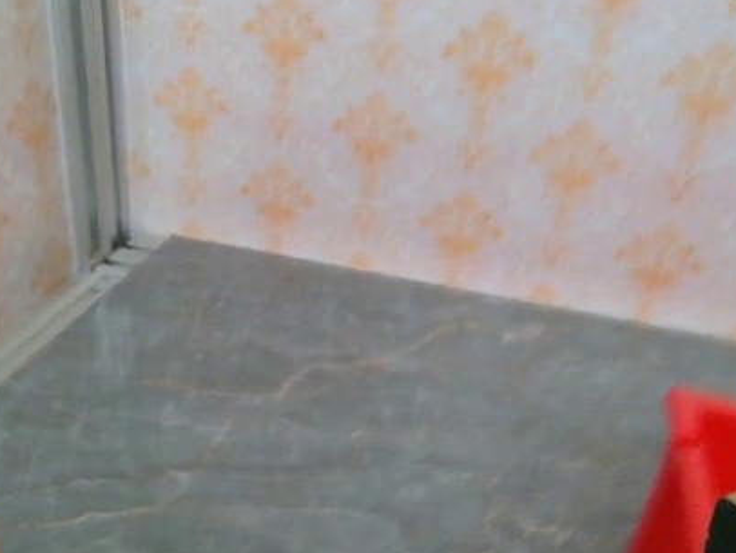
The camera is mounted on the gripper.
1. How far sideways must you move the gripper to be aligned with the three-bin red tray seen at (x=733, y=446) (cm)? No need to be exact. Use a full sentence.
Measured left/right from the fingertips, the three-bin red tray seen at (x=733, y=446) sits 15 cm right.
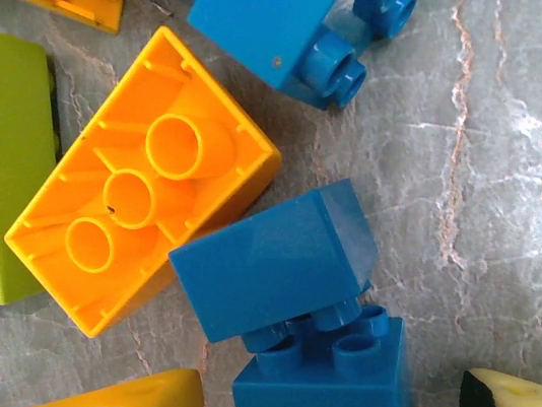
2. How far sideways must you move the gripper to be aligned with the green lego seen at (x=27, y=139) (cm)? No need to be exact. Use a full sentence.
Measured left/right from the fingertips, the green lego seen at (x=27, y=139) sits 7 cm left.
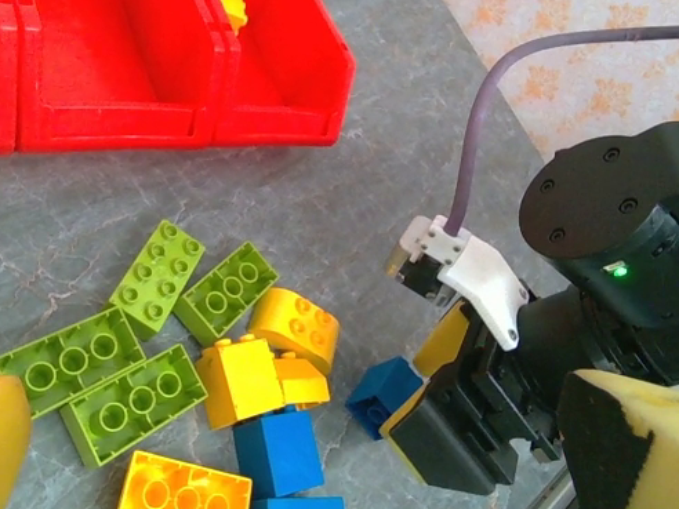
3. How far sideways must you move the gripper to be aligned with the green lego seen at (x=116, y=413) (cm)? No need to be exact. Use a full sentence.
Measured left/right from the fingertips, the green lego seen at (x=116, y=413) sits 8 cm left.
